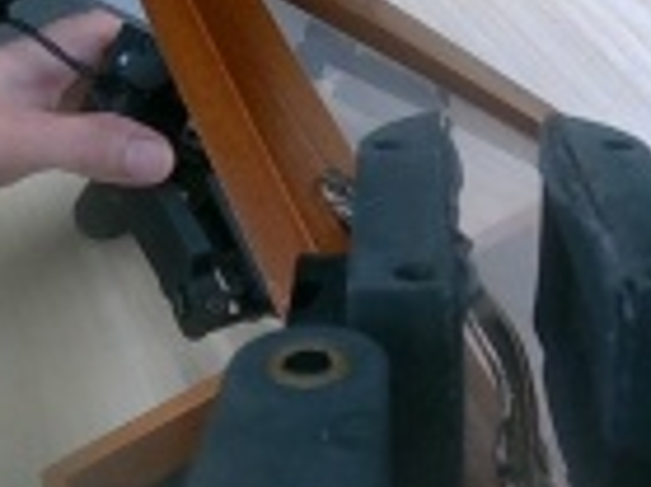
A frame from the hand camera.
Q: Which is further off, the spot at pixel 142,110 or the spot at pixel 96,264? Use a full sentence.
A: Between the spot at pixel 142,110 and the spot at pixel 96,264, the greater distance from the camera belongs to the spot at pixel 96,264.
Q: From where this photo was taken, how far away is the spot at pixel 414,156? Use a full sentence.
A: The spot at pixel 414,156 has a depth from the camera of 10.6 centimeters.
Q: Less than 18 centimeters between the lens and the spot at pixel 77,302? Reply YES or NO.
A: NO
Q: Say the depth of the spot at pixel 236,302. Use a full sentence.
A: The depth of the spot at pixel 236,302 is 33.5 centimeters.
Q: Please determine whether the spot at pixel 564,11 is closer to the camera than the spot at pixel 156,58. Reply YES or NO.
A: NO
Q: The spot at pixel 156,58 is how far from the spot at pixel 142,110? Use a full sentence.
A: From the spot at pixel 142,110 to the spot at pixel 156,58 it is 2.3 centimeters.
